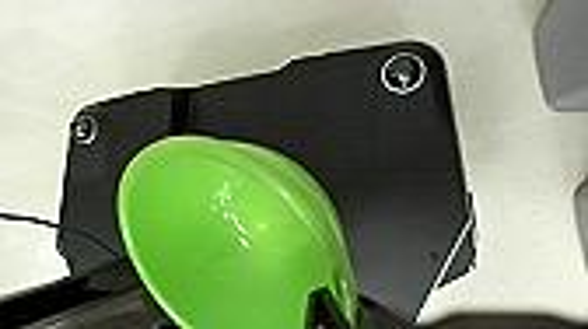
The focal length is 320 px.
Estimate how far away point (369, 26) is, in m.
0.72
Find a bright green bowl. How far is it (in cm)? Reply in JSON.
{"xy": [232, 229], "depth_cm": 17.7}
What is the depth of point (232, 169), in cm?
15.2
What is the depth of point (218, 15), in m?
0.84
